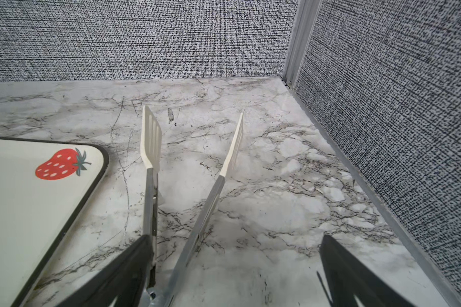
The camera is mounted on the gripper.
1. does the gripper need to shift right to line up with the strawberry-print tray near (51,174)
No.
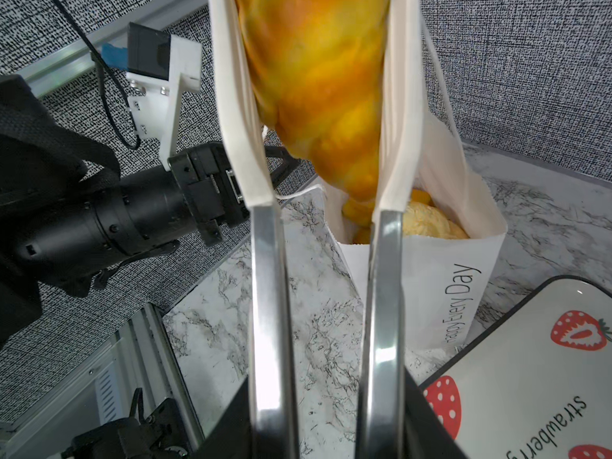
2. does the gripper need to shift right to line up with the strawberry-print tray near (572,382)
Yes.
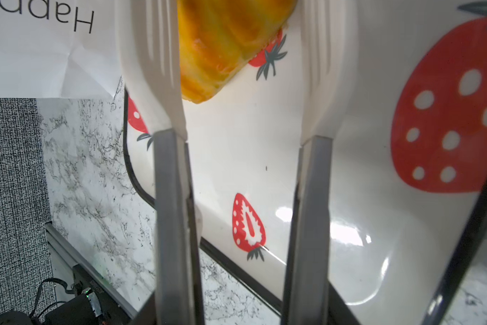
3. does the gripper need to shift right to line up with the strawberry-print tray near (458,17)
Yes.
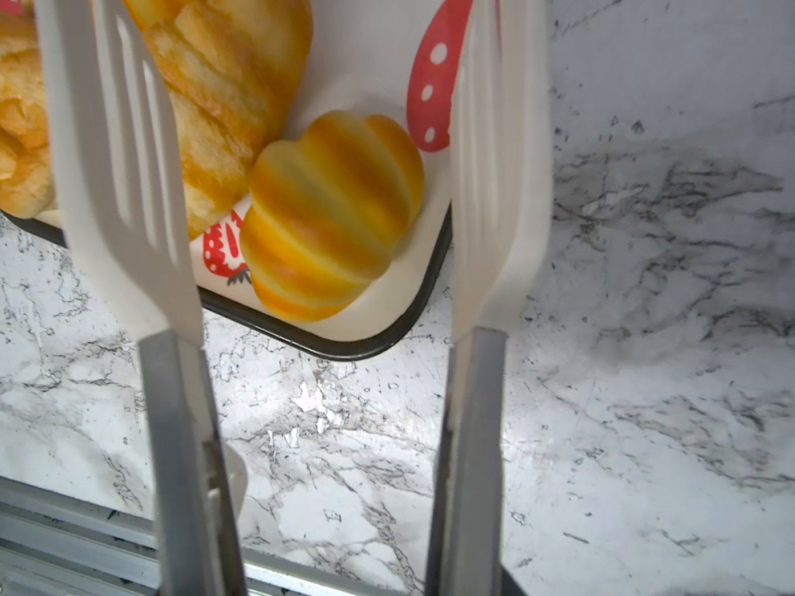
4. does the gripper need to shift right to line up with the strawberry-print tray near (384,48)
Yes.
